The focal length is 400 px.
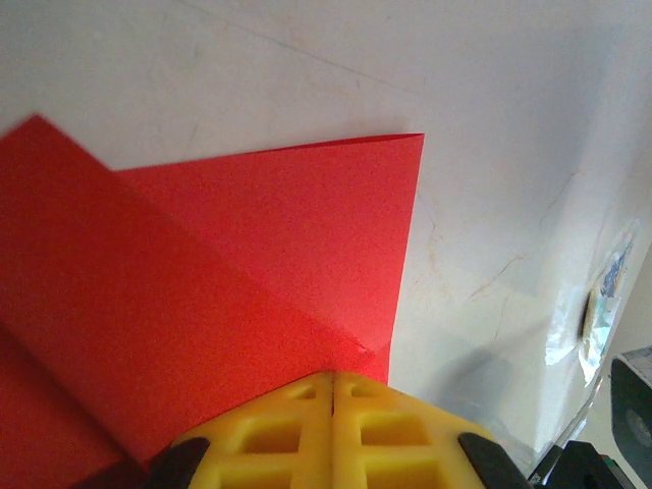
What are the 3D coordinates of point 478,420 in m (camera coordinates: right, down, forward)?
(0.074, 0.086, 0.194)

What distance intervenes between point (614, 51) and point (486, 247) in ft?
0.356

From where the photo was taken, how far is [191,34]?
5.0 centimetres

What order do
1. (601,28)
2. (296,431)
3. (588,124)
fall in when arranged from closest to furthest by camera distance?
(296,431) < (601,28) < (588,124)

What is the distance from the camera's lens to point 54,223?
0.046 metres

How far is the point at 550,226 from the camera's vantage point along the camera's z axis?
0.178 metres

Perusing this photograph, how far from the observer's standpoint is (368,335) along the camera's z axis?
9.9 centimetres

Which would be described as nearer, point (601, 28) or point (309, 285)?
point (309, 285)

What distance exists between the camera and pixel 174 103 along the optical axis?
0.168 ft

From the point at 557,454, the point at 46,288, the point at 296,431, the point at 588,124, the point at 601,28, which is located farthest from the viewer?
the point at 557,454

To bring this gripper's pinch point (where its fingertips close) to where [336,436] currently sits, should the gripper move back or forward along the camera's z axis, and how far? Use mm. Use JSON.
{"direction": "back", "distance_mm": 29}

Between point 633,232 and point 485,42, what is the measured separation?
0.351m

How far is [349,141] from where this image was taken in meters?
0.075

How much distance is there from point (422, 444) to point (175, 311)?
47mm

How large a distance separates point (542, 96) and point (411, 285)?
0.259 ft

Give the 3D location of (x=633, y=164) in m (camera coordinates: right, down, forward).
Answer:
(0.204, -0.053, 0.264)

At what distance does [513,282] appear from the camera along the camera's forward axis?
0.166m

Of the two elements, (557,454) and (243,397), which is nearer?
(243,397)

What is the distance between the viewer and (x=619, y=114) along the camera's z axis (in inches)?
7.89

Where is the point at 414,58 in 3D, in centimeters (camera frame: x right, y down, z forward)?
(1.8, -3.7, 8.0)

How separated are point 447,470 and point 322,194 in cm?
4.8

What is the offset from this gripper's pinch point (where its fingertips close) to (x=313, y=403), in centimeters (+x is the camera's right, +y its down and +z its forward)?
(-0.4, -0.5, -1.9)

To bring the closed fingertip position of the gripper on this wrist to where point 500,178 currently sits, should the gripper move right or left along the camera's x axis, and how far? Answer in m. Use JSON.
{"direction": "right", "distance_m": 0.053}

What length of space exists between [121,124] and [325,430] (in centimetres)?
5.5

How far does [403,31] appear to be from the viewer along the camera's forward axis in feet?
0.249

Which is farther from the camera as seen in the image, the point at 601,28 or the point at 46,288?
the point at 601,28

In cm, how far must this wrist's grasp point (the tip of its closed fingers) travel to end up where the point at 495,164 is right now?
8.1
